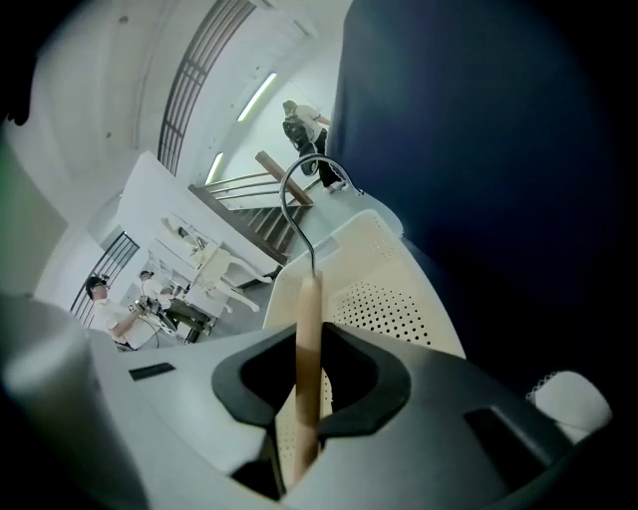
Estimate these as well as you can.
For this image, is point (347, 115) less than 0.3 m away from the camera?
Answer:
yes
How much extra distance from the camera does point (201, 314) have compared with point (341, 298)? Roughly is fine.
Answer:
2.2 m
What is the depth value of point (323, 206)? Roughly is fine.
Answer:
2.2 m
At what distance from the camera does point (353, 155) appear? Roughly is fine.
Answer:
0.2 m
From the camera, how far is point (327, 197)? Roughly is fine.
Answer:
2.4 m
